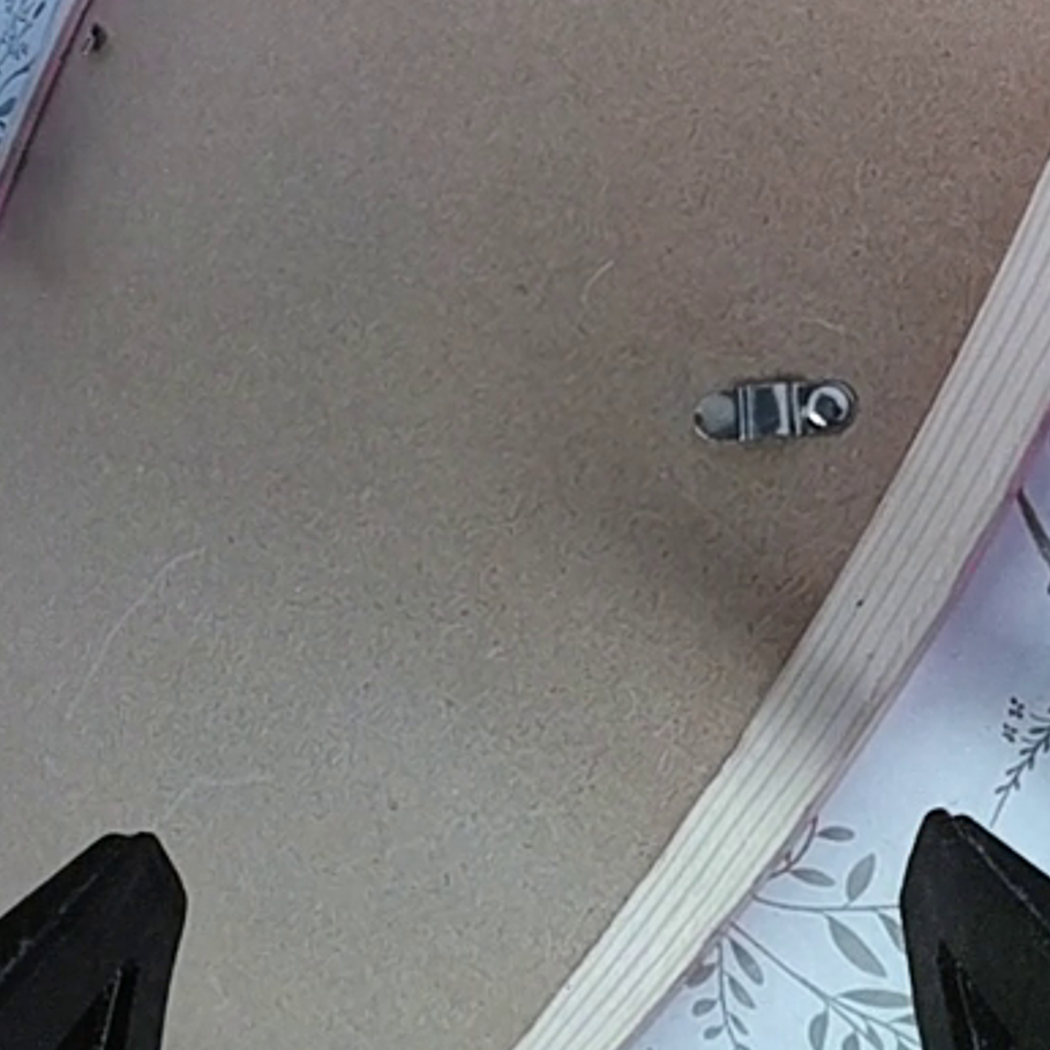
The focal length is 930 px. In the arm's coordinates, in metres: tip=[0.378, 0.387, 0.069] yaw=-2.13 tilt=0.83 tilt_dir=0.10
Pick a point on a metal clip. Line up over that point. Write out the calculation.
Metal clip: pixel (770, 407)
Where the gripper would land: (705, 803)
Offset right in the image ≈ 0.014 m
Offset up in the image ≈ 0.059 m
Image right, in the arm's axes = (cos(yaw), sin(yaw)) = (cos(-2.13), sin(-2.13)) = (-0.531, -0.848)
Image up, in the arm's axes = (-sin(yaw), cos(yaw)) = (0.848, -0.531)
Move = offset right * image right + offset up * image up = 0.014 * (-0.531, -0.848) + 0.059 * (0.848, -0.531) = (0.043, -0.043) m
Goal = tip + move = (0.378, 0.387) + (0.043, -0.043) = (0.421, 0.344) m
Distance to move = sqrt(0.043^2 + (-0.043)^2) = 0.061 m
Lined up before the move (within 0.02 m)? 0.061 >= 0.02, so no
